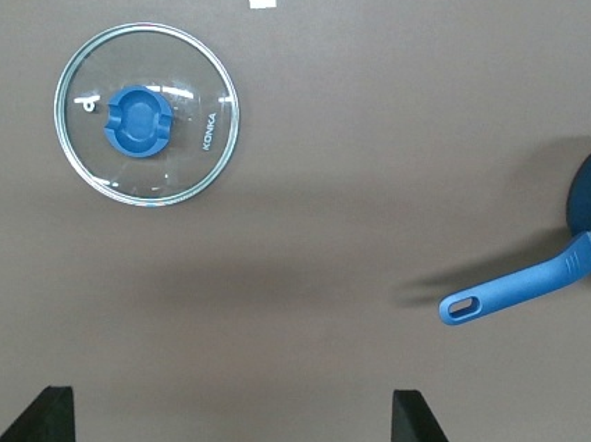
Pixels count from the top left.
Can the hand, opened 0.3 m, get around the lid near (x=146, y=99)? yes
